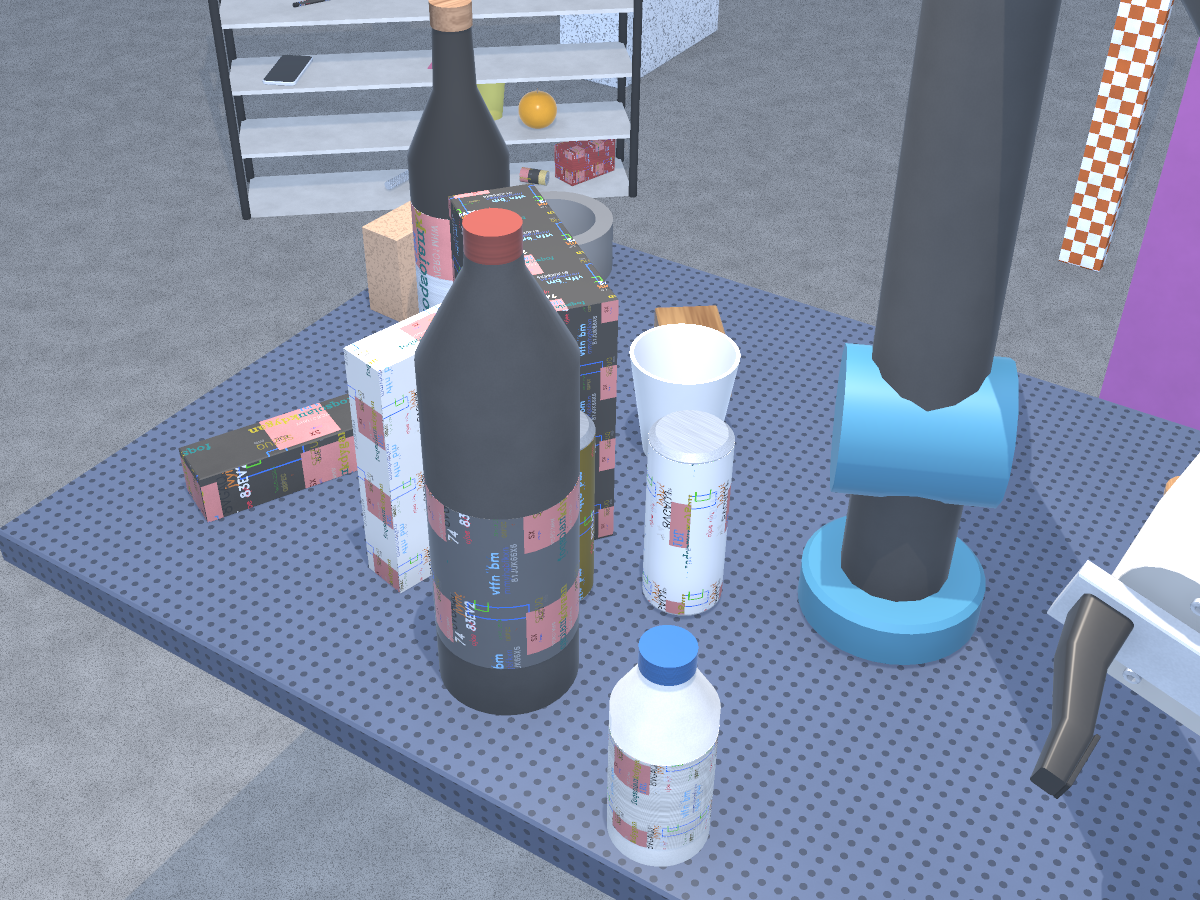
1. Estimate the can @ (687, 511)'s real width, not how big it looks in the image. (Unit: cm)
The width across the can @ (687, 511) works out to 5.2cm.
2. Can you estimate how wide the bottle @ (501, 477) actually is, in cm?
The bottle @ (501, 477) has a width of 8.5cm.
